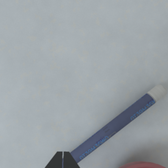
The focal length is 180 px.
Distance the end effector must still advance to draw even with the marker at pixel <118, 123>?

about 36 mm

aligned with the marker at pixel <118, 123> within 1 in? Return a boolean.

false

